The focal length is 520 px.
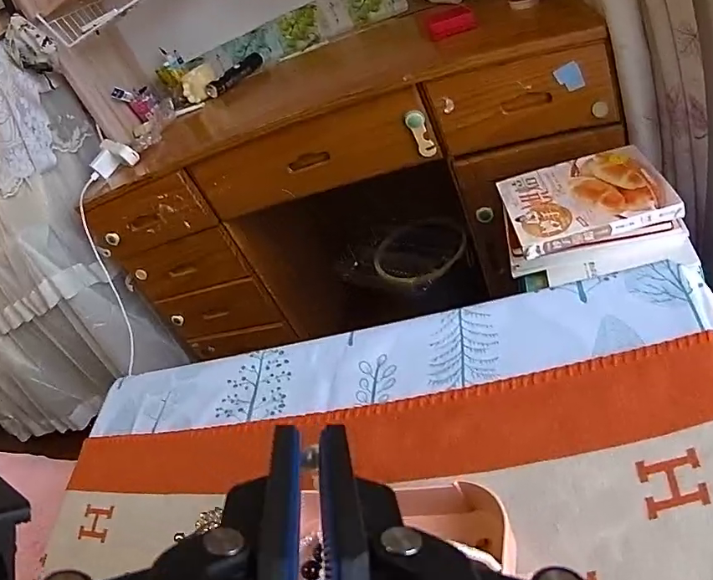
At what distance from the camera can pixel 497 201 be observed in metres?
0.942

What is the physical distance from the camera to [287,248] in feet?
4.154

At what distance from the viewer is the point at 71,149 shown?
3.846 ft

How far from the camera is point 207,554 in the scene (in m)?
0.072

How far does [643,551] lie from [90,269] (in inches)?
52.09

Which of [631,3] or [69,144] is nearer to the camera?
[631,3]

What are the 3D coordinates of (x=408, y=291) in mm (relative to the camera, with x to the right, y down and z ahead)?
(123, 4, 1202)

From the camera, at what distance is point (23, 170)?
1.089 m

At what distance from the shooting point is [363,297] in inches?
54.15

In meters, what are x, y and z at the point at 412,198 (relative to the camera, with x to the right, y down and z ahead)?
(0.145, -0.234, 1.302)

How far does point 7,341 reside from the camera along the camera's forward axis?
52.33 inches

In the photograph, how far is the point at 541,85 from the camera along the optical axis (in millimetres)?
771

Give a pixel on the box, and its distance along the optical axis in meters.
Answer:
[474,508], 0.319 meters

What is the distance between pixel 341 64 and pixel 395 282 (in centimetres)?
51.6

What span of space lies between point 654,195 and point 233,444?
61.2 cm

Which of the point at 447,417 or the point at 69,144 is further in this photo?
the point at 69,144

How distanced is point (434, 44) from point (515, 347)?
673 millimetres
